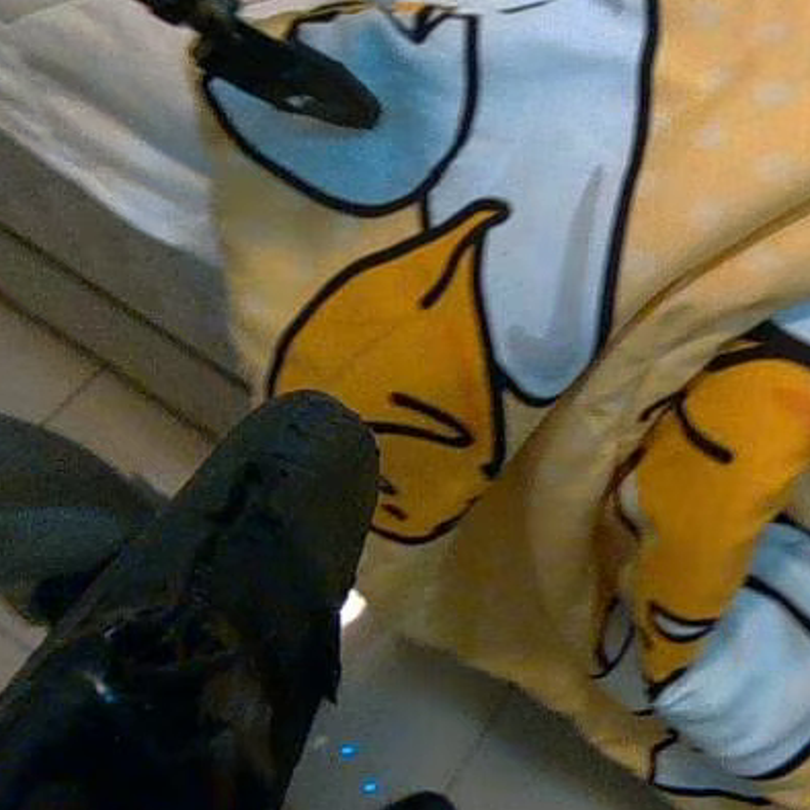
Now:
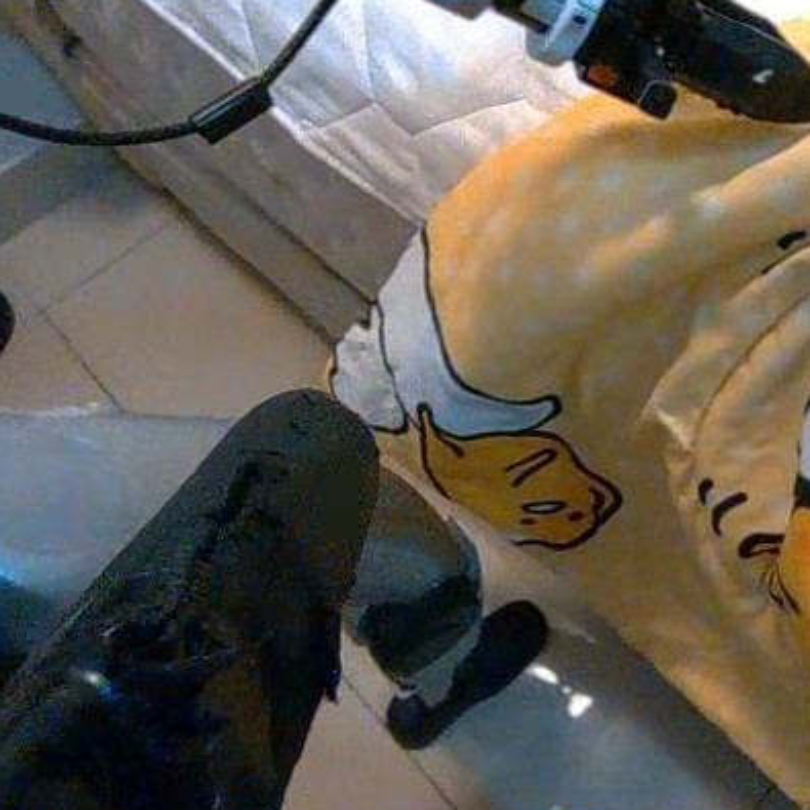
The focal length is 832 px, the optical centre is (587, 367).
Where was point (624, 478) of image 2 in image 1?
hidden
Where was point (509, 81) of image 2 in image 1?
out of view
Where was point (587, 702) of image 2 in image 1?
hidden
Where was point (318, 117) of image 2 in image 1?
out of view
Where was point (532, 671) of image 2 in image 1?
hidden
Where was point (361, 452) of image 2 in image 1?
on the gripper
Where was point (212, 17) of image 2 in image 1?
out of view
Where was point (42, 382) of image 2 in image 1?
out of view
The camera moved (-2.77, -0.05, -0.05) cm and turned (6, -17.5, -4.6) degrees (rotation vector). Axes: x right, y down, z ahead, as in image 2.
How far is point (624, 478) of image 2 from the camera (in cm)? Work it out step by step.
In image 1: hidden, so can't triangulate
Depth ≈ 46.8 cm
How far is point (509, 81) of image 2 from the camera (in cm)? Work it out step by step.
In image 1: out of view, so can't triangulate
Depth ≈ 43.9 cm
